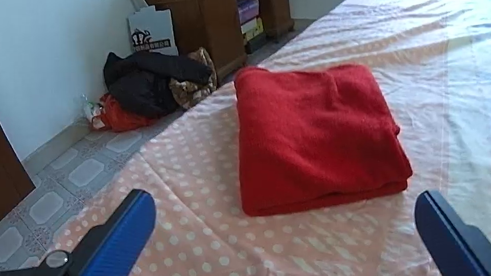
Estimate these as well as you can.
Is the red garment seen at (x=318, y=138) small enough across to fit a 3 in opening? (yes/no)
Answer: no
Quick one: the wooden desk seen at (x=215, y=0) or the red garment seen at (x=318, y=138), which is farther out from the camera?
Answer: the wooden desk
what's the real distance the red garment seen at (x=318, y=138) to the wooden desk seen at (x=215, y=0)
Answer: 60.2 in
